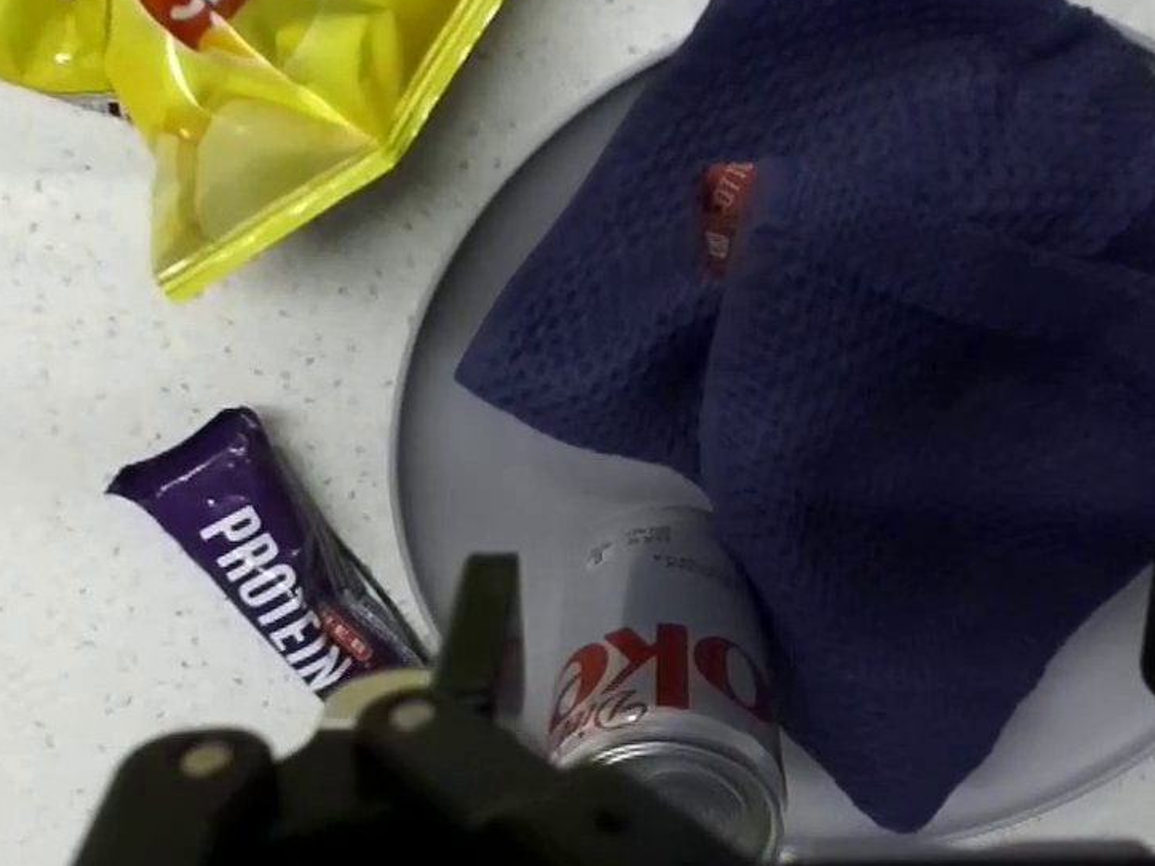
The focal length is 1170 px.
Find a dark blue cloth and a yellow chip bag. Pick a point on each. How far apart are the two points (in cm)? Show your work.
Dark blue cloth: pixel (1013, 337), depth: about 28.0 cm
Yellow chip bag: pixel (267, 23), depth: about 24.1 cm
Gap in the image plane: about 17.8 cm
Depth gap = 28.0 - 24.1 = 3.9 cm
Straight-line distance = sqrt(gap in the image plane^2 + depth gap^2) = sqrt(17.8^2 + 3.9^2) = 18.2 cm
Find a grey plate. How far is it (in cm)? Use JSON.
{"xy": [502, 489], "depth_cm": 33.6}
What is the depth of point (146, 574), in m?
0.357
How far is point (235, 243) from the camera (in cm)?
26.3
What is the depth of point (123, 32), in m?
0.254
